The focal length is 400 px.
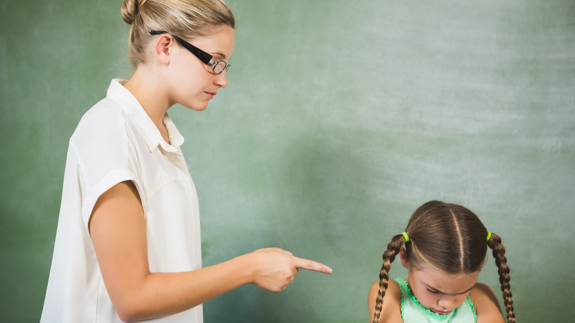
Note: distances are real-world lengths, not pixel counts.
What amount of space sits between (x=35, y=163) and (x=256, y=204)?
1037 millimetres

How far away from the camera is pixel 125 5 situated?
99 cm

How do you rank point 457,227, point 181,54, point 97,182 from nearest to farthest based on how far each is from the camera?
1. point 97,182
2. point 181,54
3. point 457,227

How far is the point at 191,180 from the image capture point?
1.08 meters

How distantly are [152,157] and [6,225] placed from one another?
4.61ft

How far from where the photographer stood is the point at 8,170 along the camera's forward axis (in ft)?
6.01

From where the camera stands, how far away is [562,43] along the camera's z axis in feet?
5.24

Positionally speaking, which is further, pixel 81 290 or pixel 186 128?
pixel 186 128

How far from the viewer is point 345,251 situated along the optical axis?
173 centimetres

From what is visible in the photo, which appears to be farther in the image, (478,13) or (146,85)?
(478,13)

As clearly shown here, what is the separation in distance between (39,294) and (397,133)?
1.78m

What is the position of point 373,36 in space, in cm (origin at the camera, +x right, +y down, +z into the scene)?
(36, -52, 167)

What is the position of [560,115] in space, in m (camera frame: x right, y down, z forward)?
(1.10, -0.19, 1.61)

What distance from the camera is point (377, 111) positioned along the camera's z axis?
1.68 meters

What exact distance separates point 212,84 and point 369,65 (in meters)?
0.90

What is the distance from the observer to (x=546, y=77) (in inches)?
63.3

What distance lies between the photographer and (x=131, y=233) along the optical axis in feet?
2.40

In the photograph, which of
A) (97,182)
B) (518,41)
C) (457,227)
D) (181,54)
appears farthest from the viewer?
(518,41)

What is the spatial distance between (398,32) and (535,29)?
54 centimetres

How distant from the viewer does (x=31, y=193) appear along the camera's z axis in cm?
184

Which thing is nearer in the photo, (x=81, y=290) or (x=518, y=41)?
(x=81, y=290)

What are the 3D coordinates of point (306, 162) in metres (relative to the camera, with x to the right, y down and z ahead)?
(0.08, 0.00, 1.72)

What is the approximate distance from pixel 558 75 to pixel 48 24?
2191 mm
